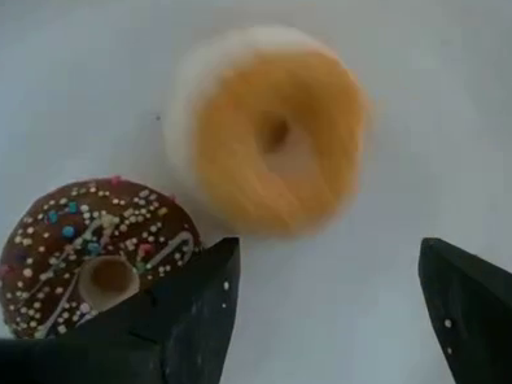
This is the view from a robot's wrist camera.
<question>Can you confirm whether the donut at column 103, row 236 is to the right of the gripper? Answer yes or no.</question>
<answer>no</answer>
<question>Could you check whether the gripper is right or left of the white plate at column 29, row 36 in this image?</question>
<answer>right</answer>
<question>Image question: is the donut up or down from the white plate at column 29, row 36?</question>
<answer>down</answer>
